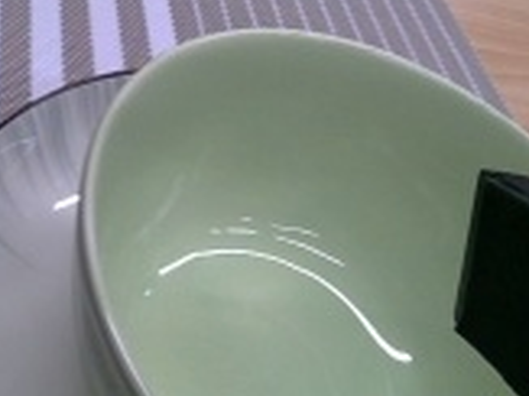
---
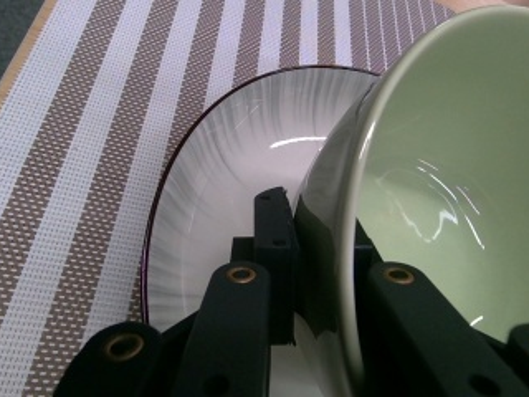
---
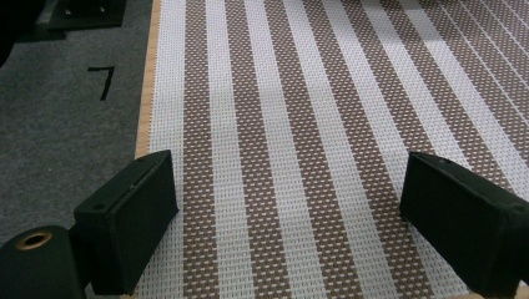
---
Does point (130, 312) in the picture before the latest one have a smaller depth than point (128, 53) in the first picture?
yes
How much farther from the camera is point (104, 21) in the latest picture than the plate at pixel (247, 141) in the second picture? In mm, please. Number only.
973
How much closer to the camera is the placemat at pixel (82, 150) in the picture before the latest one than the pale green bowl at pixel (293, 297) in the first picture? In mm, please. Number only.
72
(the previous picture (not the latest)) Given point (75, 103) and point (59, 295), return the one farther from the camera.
point (75, 103)
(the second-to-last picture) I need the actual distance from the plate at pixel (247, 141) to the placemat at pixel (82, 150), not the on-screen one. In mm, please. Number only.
62
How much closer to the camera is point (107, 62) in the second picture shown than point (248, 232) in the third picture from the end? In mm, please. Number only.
46
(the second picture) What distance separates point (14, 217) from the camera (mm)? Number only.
116
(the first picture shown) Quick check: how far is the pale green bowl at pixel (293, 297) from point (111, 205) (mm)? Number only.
75
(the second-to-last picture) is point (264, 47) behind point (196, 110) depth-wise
yes
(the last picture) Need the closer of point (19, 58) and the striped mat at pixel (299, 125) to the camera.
striped mat at pixel (299, 125)
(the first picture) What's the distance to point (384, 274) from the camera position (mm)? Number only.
201
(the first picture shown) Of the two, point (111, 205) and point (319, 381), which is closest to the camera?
point (111, 205)
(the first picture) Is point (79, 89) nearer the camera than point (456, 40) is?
yes
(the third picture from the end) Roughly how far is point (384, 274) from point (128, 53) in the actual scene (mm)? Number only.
119
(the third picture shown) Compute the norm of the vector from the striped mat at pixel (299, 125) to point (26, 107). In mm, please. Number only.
1163
